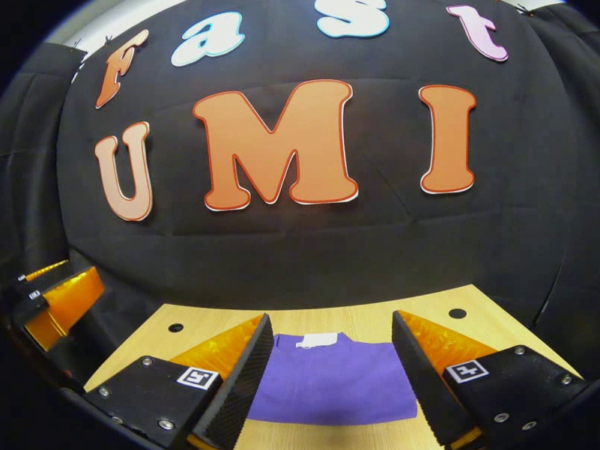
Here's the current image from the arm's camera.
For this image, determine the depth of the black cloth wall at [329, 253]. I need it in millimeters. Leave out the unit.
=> 596
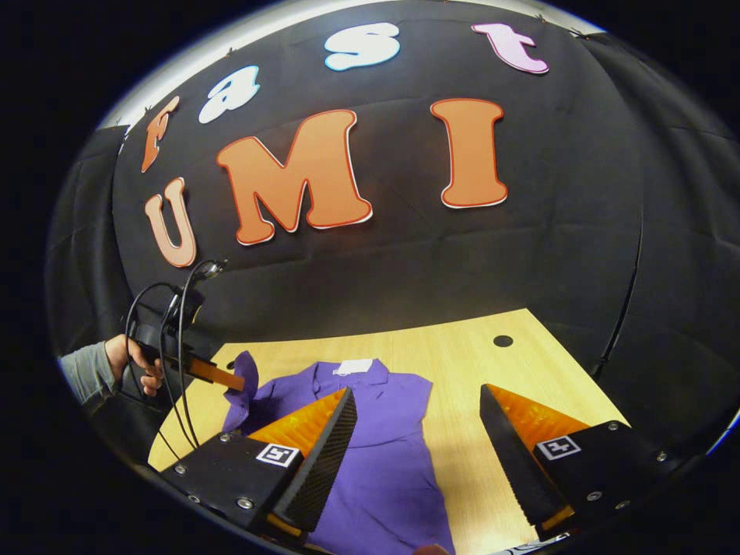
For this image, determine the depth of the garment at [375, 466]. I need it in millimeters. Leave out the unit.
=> 300
